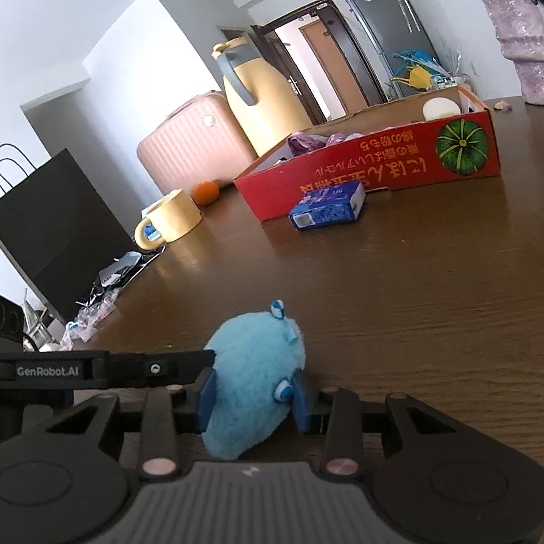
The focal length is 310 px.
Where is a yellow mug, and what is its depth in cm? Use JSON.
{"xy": [173, 216], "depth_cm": 57.9}
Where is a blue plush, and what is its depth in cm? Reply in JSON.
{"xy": [259, 348], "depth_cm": 13.2}
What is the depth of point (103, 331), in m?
0.428
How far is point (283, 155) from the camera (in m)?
0.477
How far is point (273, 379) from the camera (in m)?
0.124
